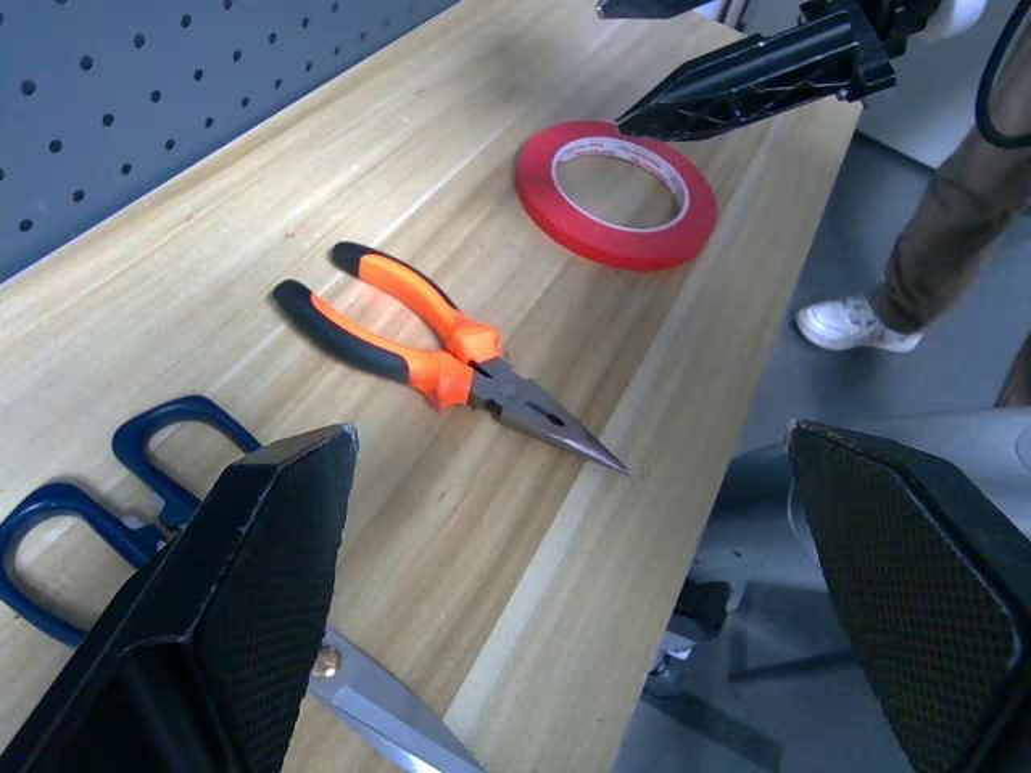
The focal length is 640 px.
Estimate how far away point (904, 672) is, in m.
0.071
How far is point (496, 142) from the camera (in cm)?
37.0
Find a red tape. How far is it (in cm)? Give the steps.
Pixel: (661, 248)
Edge pixels: (519, 162), (712, 231)
Apparent size = sqrt((712 - 519)**2 + (231 - 162)**2) = 205 px
Actual size ~ 11.3 cm
Distance = focal length * actual size / apparent size = 640 * 11.3 / 205 = 35.3 cm
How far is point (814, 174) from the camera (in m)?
0.420
